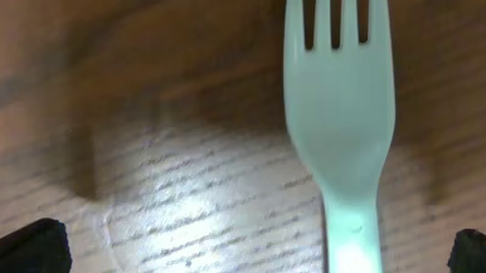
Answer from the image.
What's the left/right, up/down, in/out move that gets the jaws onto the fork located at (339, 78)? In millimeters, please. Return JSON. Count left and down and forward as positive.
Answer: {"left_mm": -20, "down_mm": -37, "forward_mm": 19}
